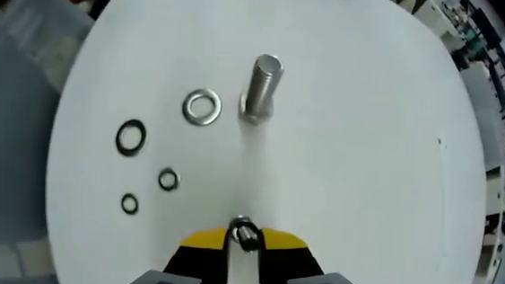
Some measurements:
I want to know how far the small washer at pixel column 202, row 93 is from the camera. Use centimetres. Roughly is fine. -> 17
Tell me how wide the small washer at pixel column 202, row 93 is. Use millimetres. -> 36
